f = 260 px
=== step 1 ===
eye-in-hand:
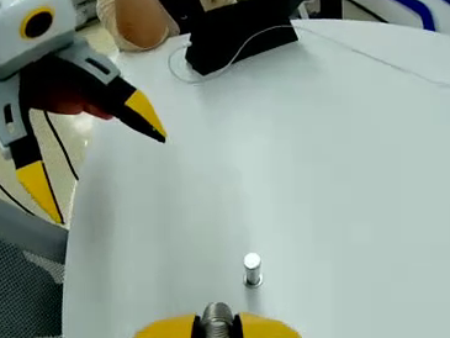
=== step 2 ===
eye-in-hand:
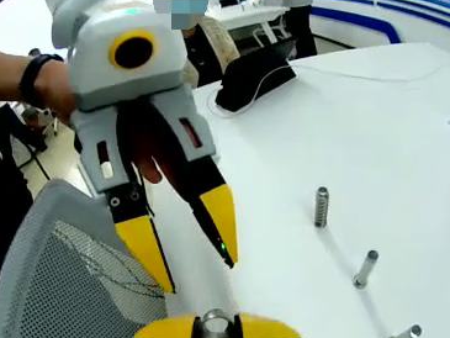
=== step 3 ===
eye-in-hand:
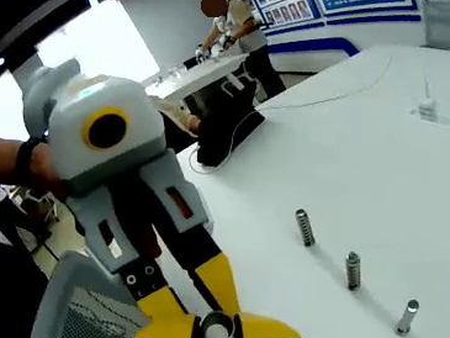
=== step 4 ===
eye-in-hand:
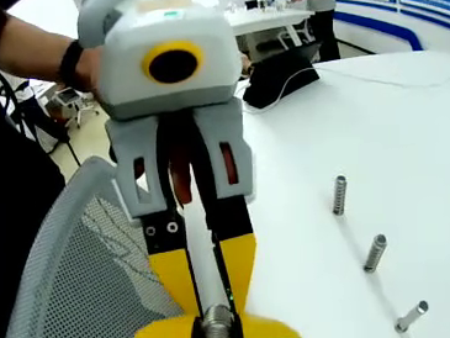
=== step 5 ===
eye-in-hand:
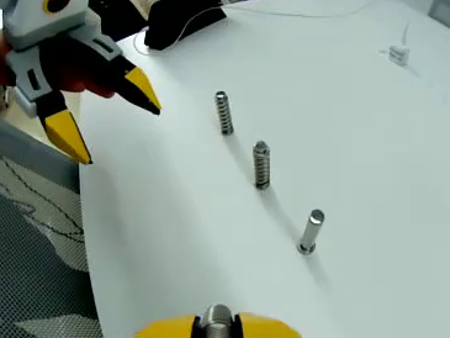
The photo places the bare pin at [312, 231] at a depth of 18.0 cm.
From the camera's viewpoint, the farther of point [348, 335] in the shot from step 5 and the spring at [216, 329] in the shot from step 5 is point [348, 335] in the shot from step 5.
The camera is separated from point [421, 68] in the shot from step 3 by 60.3 cm.
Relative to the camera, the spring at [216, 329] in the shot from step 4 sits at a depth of 9.6 cm.
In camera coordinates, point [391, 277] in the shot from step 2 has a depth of 22.0 cm.
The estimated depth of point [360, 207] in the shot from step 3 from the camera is 32.7 cm.
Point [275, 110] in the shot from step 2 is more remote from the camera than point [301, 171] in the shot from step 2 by 15.1 cm.
